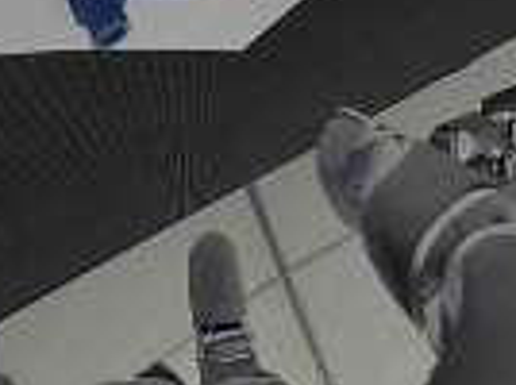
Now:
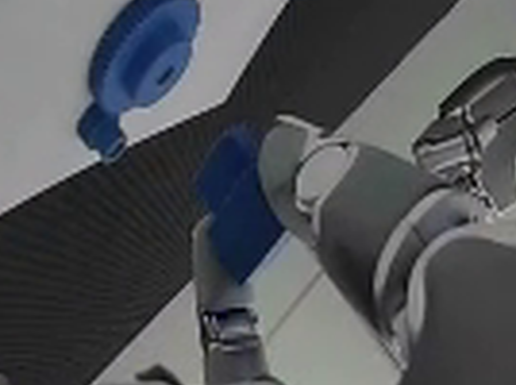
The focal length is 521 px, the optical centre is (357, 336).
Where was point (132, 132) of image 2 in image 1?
[135, 29]
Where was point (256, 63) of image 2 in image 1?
[293, 17]
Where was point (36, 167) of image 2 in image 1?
[5, 18]
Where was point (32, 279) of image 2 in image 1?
out of view
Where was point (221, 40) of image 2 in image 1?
out of view
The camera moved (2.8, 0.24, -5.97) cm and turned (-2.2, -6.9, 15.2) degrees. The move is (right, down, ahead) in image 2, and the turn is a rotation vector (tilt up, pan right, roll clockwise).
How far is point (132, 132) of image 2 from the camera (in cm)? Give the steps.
Match in image 1: (135, 29)
Lens distortion: too large to triangulate
Depth by eye ≈ 29.4 cm
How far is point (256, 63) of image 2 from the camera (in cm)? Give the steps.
Match in image 1: (293, 17)
Lens distortion: too large to triangulate
Depth by eye ≈ 40.4 cm
